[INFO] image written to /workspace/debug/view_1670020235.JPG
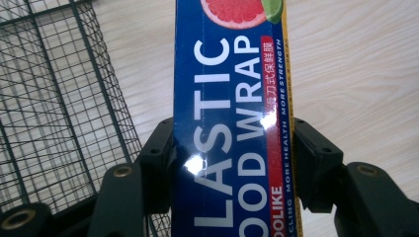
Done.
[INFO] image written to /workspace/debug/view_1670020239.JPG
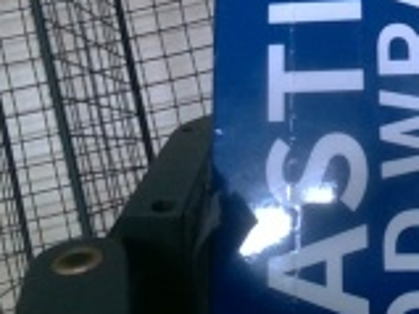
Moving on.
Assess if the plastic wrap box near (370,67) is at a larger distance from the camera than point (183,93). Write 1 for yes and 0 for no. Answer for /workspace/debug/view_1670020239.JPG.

0

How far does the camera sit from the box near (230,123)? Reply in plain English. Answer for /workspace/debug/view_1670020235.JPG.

The box near (230,123) lies at roughly 0.081 meters from the camera.

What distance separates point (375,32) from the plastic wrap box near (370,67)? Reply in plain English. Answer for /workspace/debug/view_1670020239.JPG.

Going straight from point (375,32) to the plastic wrap box near (370,67) covers 0.005 meters.

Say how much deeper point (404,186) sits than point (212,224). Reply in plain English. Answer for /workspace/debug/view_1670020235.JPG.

The front-to-back separation from point (212,224) back to point (404,186) is 0.230 meters.

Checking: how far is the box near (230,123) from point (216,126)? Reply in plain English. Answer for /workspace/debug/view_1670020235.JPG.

The segment joining the box near (230,123) and point (216,126) has a length of 0.005 meters.

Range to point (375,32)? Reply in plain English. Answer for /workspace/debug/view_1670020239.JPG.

Relative to the camera, point (375,32) sits at a depth of 0.080 meters.

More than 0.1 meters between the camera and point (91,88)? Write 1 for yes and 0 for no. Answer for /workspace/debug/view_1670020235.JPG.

1

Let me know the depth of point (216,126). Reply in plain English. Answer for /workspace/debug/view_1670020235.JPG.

Seen from the camera, point (216,126) lies at a depth of 0.082 meters.

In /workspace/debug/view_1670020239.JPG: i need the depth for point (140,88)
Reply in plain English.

The depth of point (140,88) is 0.324 meters.

